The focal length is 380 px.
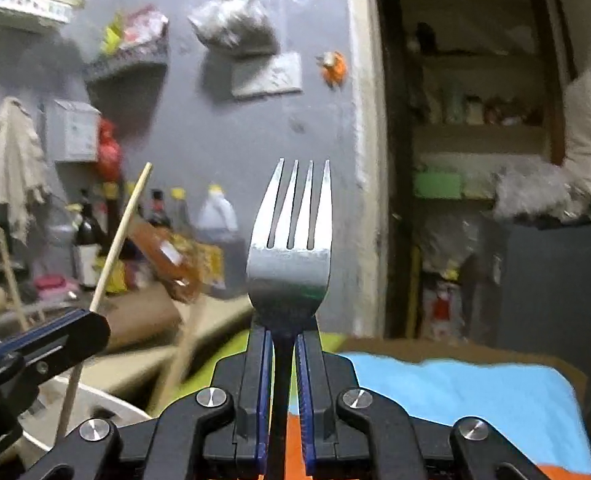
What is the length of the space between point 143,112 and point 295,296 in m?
1.023

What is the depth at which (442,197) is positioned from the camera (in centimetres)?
177.7

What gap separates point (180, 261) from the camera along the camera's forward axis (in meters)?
0.840

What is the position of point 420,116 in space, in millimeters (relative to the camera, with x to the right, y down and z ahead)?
(668, -646, 1854)

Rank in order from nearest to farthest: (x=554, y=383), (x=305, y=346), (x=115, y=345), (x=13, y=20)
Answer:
(x=305, y=346)
(x=554, y=383)
(x=115, y=345)
(x=13, y=20)

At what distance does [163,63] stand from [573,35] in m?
1.766

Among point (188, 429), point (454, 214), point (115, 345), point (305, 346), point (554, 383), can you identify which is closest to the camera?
point (188, 429)

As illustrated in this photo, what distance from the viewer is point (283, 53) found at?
2.547 ft

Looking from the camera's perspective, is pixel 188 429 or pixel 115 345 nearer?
pixel 188 429

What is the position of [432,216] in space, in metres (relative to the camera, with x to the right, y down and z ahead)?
(0.724, -0.117, 1.910)

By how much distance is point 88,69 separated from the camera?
88.3 centimetres

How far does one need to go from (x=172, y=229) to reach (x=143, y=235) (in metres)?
0.161

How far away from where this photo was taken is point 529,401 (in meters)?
0.358

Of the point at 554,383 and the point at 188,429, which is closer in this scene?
the point at 188,429

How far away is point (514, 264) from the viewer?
983 mm

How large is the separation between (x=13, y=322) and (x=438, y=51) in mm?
2137

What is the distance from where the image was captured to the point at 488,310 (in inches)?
47.66

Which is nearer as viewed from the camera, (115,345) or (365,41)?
(115,345)

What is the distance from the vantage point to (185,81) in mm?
892

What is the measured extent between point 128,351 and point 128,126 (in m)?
0.706

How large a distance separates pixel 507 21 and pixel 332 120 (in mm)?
1630

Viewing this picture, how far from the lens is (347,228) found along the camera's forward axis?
2.642 feet

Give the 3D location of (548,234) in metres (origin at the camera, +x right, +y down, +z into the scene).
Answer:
(0.747, -0.008, 0.935)
